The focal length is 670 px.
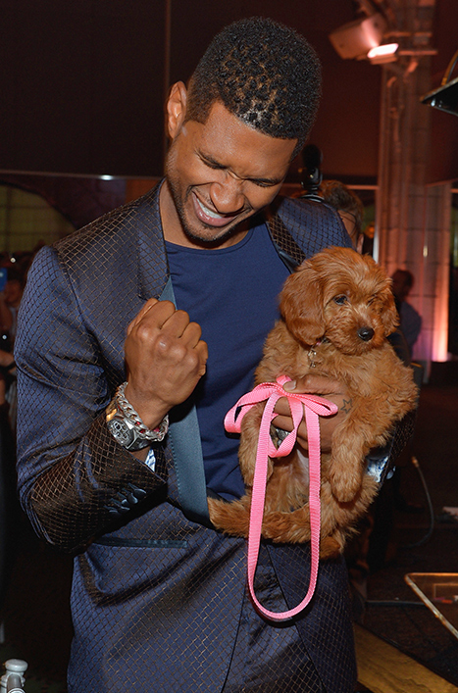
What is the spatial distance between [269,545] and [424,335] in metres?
14.6

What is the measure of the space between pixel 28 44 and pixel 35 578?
8851 mm

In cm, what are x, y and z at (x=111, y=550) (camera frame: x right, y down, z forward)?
(-28, 49, 162)

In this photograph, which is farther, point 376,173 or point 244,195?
point 376,173

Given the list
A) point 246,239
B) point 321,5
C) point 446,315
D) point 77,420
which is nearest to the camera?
point 77,420

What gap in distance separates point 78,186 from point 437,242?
8385mm

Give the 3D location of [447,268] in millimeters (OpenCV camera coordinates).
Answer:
(5122, -1838, 15742)

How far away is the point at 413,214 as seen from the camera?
50.3 ft

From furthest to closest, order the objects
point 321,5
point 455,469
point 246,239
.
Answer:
point 321,5 > point 455,469 > point 246,239

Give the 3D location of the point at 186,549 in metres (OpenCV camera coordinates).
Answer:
(-0.10, 0.49, 1.62)

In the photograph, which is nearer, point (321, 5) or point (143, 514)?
point (143, 514)

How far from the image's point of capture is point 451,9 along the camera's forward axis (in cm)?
1405

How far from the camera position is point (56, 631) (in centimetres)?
463

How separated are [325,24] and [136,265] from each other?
12995 mm

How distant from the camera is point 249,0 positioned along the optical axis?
38.2 feet

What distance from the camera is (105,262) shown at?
5.29 ft

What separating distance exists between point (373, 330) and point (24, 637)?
3.55m

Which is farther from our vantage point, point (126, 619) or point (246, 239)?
point (246, 239)

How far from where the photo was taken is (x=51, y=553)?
591 cm

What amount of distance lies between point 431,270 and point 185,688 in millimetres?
15201

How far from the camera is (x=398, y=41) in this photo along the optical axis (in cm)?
1409

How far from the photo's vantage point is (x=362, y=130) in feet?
46.8

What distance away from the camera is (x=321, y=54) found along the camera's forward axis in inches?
512
